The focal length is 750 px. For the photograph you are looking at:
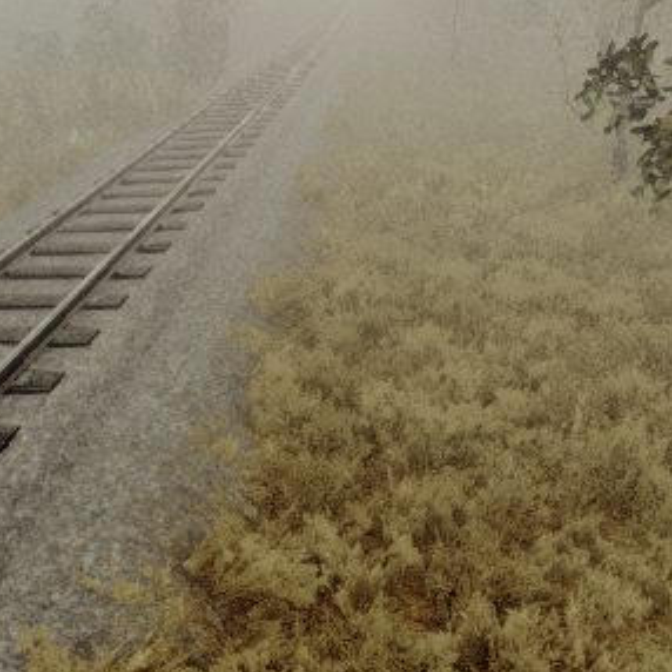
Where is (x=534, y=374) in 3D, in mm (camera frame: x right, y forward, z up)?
(1857, 7890, -437)

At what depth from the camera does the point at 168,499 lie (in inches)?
215

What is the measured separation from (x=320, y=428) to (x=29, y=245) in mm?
6229

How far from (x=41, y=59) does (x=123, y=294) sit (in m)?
27.0

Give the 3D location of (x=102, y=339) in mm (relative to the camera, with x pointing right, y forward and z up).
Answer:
(-2466, 7701, -29)

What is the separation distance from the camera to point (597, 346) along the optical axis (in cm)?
791

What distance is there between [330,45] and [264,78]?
1187cm

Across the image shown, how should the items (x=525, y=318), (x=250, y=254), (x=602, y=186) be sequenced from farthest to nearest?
(x=602, y=186) > (x=250, y=254) > (x=525, y=318)

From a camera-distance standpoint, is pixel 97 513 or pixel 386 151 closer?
pixel 97 513

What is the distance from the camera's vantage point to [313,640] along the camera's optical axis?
15.8ft

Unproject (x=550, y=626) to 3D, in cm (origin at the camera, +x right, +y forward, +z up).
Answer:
(127, 462, -176)

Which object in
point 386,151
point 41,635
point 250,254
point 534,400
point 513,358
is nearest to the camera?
point 41,635

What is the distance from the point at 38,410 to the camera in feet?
20.6

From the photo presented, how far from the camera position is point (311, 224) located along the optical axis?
12.6 meters

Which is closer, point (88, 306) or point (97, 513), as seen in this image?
point (97, 513)

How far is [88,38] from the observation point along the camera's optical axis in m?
29.6

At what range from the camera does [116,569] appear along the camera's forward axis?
14.9 feet

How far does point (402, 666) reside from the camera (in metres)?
4.23

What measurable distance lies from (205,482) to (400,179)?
9685 mm

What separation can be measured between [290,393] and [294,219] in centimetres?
590

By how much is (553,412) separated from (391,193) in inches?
268

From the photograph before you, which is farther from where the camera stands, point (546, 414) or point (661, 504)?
point (546, 414)

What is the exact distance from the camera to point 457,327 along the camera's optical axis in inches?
363
